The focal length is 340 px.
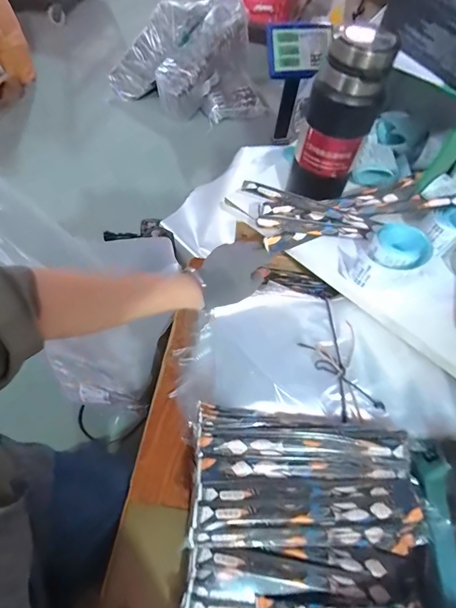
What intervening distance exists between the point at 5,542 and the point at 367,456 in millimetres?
339

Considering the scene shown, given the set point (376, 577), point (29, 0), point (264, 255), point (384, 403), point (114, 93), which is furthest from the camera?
point (29, 0)

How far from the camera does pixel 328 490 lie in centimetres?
35.4

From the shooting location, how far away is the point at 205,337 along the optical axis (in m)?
0.490

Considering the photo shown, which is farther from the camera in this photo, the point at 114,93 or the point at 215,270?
the point at 114,93

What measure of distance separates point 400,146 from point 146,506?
627mm

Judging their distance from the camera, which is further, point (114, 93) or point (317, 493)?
point (114, 93)

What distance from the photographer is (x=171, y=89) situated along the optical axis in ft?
4.812

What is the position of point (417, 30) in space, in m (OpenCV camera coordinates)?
(0.226, -0.326, 0.400)

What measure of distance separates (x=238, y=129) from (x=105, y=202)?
781 millimetres

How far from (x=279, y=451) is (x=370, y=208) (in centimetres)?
33.1

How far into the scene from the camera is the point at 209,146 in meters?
1.648

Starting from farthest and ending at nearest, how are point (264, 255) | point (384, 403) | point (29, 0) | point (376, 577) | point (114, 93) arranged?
point (29, 0) > point (114, 93) > point (264, 255) > point (384, 403) > point (376, 577)

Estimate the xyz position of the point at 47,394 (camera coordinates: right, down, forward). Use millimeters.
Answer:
(-483, 242, 894)

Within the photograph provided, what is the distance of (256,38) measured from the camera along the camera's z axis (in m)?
1.852

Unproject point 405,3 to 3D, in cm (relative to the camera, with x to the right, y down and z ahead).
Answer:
(21.6, -36.4, 40.7)

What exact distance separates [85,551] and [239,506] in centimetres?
22.8

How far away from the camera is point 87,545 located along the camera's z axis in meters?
0.417

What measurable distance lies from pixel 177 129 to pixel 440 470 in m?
1.749

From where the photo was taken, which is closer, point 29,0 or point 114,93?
point 114,93

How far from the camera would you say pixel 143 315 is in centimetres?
39.8

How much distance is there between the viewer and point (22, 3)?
2.026 meters

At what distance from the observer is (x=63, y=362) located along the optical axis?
753 mm
